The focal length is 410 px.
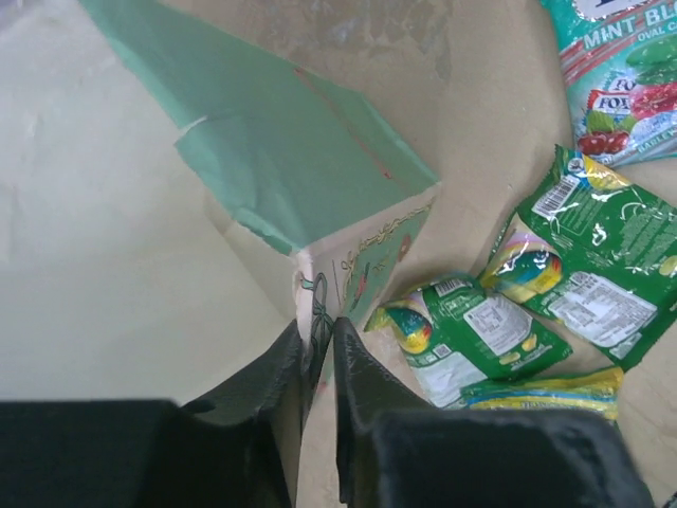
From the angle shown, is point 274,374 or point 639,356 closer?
point 274,374

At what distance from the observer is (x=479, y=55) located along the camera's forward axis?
331mm

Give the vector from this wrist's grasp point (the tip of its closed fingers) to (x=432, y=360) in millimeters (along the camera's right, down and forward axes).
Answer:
(85, 65, 210)

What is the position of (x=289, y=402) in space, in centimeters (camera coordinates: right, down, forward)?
(-1.2, 3.3, 9.2)

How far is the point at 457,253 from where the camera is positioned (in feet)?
1.24

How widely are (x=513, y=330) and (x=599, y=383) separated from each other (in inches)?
3.31

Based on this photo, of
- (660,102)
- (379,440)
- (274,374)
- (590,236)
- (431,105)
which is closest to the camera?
(379,440)

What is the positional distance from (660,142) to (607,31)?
0.09 metres

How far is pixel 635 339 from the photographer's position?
0.34 metres

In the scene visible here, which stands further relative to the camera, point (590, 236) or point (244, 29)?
point (244, 29)

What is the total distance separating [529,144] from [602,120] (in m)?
0.06

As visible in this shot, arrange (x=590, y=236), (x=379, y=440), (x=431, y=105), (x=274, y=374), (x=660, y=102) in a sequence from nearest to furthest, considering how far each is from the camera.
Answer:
1. (x=379, y=440)
2. (x=274, y=374)
3. (x=660, y=102)
4. (x=590, y=236)
5. (x=431, y=105)

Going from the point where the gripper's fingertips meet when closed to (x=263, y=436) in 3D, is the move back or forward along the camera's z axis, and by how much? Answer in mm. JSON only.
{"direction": "back", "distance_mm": 86}

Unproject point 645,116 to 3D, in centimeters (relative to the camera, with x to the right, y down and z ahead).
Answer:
(21.4, -10.0, 28.8)

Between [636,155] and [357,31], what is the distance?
23.9 centimetres

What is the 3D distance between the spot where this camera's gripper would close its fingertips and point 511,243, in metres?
0.24

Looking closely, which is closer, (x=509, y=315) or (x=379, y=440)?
(x=379, y=440)

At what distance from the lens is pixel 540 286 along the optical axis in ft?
1.15

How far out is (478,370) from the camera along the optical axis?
371mm

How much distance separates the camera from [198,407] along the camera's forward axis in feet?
0.24

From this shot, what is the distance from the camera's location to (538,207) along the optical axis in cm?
32.5

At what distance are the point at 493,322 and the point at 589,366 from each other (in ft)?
0.41

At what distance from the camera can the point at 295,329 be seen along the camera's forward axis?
0.424 feet

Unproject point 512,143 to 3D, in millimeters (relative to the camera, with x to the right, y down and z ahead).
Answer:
(142, -96, 344)

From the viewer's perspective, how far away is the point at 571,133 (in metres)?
0.33

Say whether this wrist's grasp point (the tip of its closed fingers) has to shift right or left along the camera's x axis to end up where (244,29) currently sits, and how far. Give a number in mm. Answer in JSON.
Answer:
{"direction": "left", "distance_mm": 79}

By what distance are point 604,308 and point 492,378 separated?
113 mm
